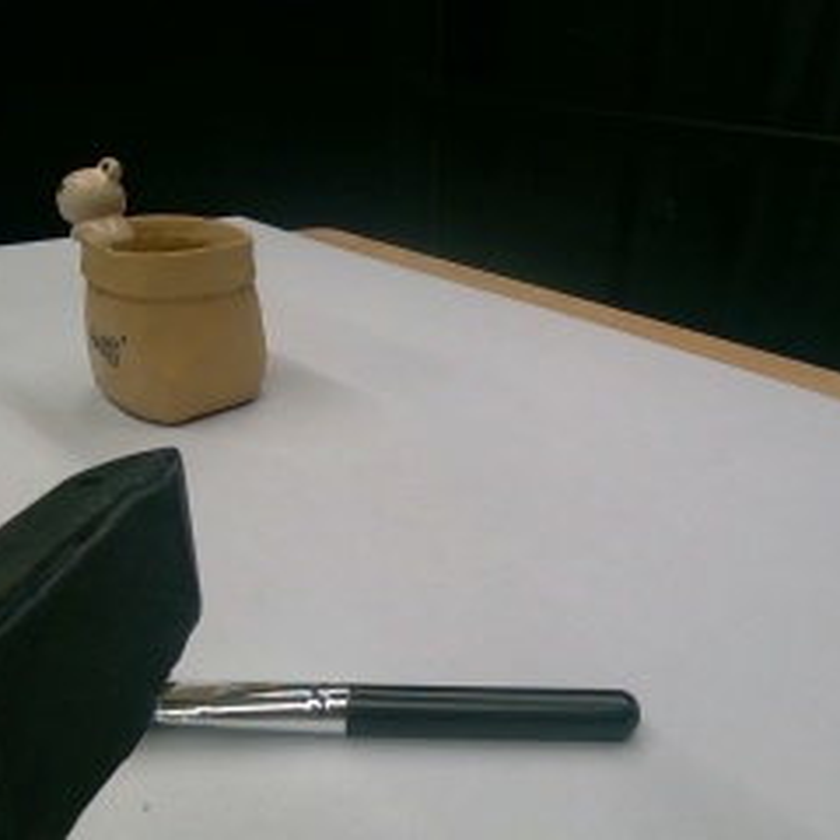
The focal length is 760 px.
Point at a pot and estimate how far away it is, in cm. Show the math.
Pixel: (173, 316)
Opposite edges: (84, 302), (252, 267)
Size in pixels = √((252 - 84)² + (302 - 267)²) = 172 px
Actual size ≈ 7.2 cm
Depth = focal length × actual size / size in pixels = 760 × 7.2 / 172 = 31.8 cm
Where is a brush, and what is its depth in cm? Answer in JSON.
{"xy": [404, 712], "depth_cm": 19.0}
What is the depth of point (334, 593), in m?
0.243
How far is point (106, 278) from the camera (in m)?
0.313
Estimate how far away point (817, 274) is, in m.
1.816
